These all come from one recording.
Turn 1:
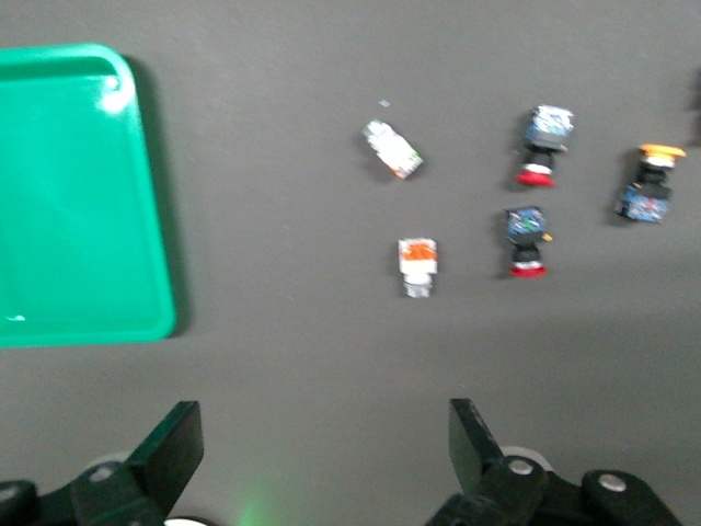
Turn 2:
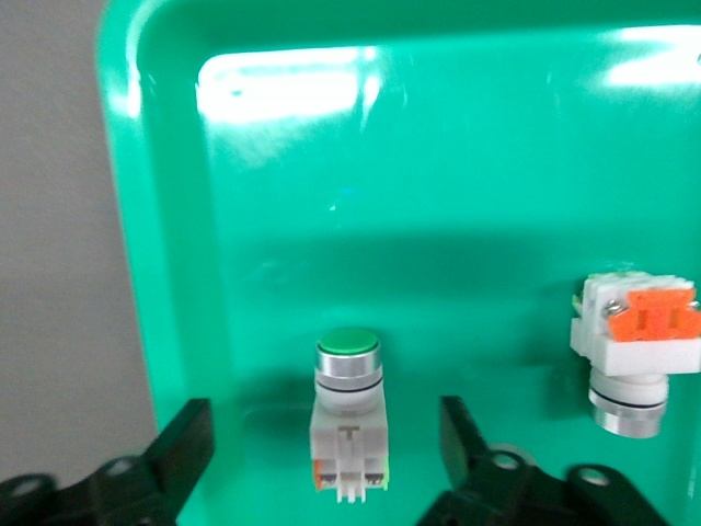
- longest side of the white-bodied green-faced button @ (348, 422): 6.8 centimeters
